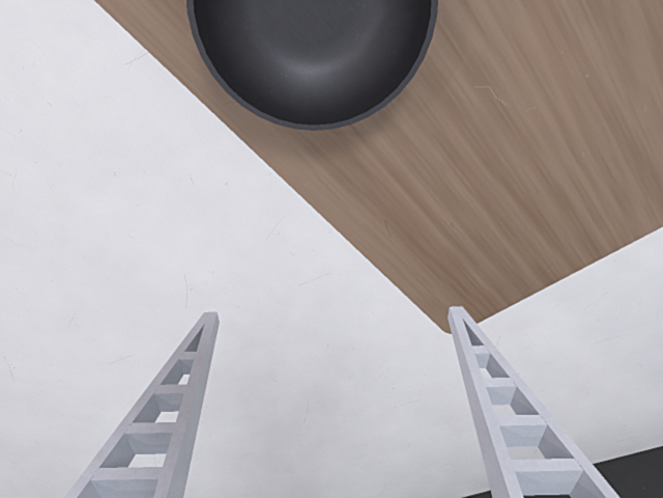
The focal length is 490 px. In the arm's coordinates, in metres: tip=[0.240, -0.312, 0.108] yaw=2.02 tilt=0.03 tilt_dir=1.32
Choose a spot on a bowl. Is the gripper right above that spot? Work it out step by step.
Bowl: at (313, 55)
Spot straight below the gripper: (320, 87)
Offset right in the picture ≈ -0.003 m
Offset up in the picture ≈ 0.014 m
Picture right, in the arm's axes = (cos(yaw), sin(yaw)) = (cos(2.02), sin(2.02)) = (-0.434, 0.901)
Picture up, in the arm's axes = (-sin(yaw), cos(yaw)) = (-0.901, -0.434)
Move = offset right * picture right + offset up * picture up = -0.003 * (-0.434, 0.901) + 0.014 * (-0.901, -0.434) = (-0.011, -0.009) m
New position = tip + move = (0.240, -0.312) + (-0.011, -0.009) = (0.229, -0.321) m
Distance to move = sqrt((-0.011)^2 + (-0.009)^2) = 0.014 m
Lined up (within 0.02 m)? 0.014 < 0.02, so yes
